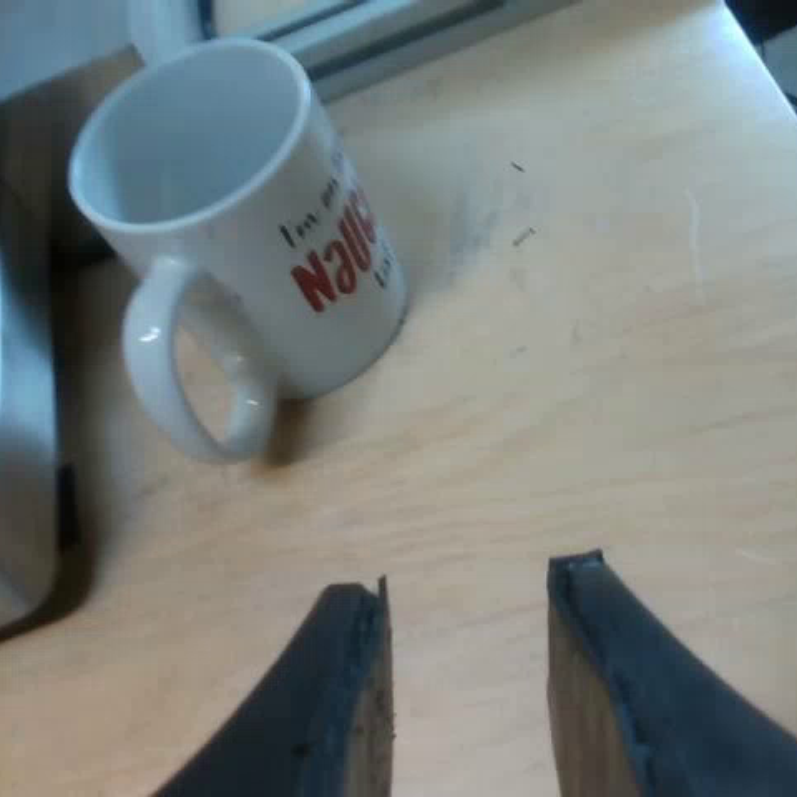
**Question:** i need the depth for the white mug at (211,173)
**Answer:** 36.4 cm

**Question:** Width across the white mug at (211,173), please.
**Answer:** 8.3 cm

